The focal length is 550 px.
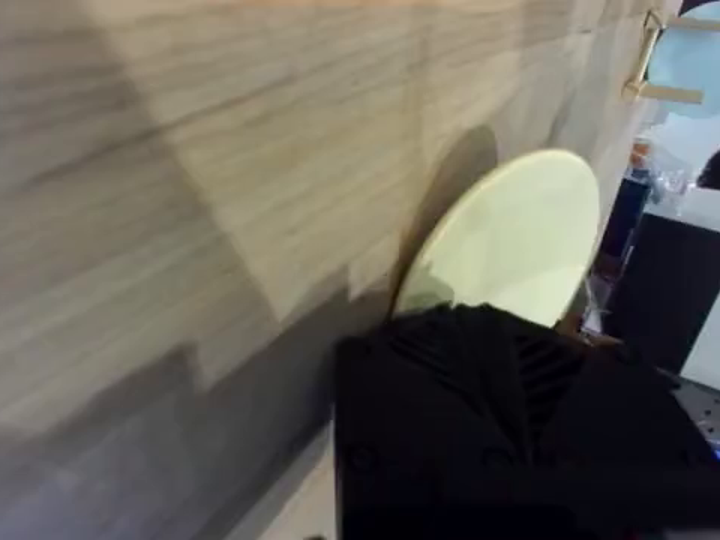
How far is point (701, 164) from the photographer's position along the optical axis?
92.19 inches

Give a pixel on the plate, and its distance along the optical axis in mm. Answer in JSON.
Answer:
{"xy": [518, 239], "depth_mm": 216}

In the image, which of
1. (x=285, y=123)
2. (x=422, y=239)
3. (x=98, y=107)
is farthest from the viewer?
(x=422, y=239)

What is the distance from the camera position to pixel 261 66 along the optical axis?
95 millimetres

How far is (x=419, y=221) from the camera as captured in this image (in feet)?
0.626

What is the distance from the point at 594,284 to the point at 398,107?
2.512 metres

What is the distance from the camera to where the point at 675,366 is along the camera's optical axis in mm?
2377

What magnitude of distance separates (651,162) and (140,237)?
8.555 ft

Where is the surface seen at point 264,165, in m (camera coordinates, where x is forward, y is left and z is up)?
(0.105, 0.019, 0.020)

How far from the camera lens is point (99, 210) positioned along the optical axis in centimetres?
7.5

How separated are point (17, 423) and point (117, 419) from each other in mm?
19

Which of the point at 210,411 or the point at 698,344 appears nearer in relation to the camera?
the point at 210,411

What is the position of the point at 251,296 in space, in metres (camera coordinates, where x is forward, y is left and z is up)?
(0.114, 0.023, -0.006)

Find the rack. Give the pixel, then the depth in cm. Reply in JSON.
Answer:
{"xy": [672, 95], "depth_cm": 59.6}

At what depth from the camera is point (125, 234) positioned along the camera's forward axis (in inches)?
3.16

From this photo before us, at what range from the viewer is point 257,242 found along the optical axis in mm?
111

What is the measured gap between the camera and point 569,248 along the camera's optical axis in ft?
0.757

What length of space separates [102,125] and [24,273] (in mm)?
22
